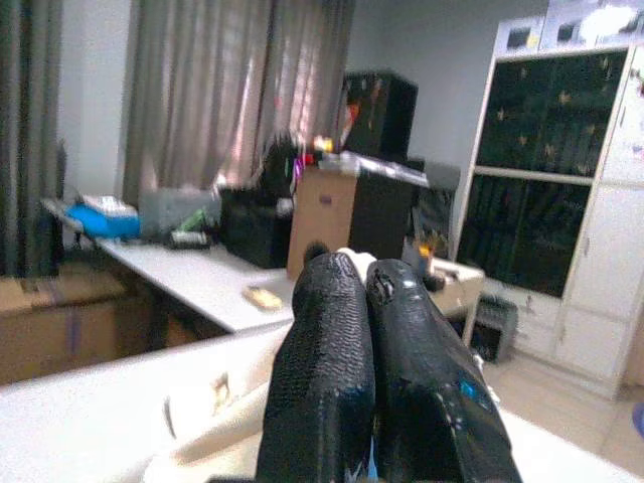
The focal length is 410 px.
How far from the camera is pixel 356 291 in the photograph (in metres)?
0.080

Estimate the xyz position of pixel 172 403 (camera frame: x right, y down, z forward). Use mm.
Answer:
(-211, 222, 572)

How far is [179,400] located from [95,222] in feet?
3.035

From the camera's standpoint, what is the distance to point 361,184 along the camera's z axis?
1031 mm

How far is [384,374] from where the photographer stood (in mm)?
63

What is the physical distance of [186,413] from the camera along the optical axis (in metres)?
0.533

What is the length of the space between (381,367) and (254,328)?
83.8 cm

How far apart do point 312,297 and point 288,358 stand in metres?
0.014

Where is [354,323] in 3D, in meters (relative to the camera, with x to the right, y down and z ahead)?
(0.005, 0.014, 0.070)

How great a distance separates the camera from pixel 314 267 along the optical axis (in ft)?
0.293

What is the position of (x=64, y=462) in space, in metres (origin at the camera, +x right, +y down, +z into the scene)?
(-0.289, 0.244, 0.459)

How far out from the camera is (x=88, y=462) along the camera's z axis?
1.522ft

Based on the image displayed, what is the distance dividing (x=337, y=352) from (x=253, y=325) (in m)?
0.852

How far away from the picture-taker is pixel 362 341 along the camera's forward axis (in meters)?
0.067

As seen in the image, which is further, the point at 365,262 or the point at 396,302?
the point at 365,262

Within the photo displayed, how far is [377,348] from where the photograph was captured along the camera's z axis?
6.9 cm

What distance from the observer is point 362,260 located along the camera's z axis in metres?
0.098

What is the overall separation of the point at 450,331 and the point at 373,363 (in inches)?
0.55
